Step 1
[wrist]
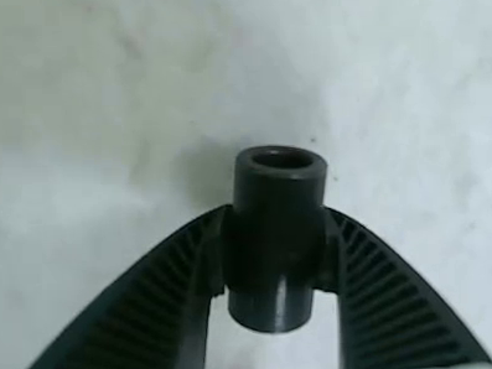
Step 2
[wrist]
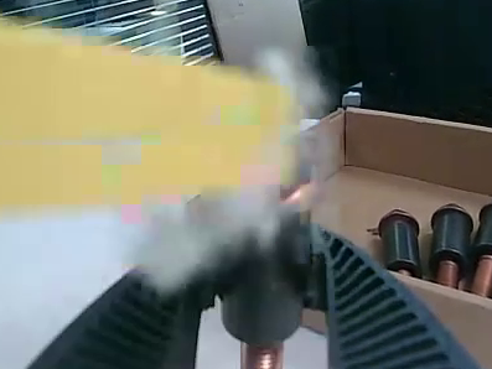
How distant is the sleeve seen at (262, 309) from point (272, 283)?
0.3 inches.
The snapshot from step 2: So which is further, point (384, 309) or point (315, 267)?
Point (315, 267).
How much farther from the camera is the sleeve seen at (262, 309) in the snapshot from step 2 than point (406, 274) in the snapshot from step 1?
0.8 inches.
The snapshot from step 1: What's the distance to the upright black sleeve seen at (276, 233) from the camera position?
4.4 inches.
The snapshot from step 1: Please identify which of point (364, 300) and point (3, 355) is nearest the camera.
Point (364, 300).
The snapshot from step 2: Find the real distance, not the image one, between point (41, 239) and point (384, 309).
12.6 inches.
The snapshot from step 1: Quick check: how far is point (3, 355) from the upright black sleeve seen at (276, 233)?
3.6 inches.
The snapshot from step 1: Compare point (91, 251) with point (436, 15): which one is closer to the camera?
Point (436, 15).
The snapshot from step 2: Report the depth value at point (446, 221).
11.0 inches.
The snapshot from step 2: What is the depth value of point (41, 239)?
14.8 inches.
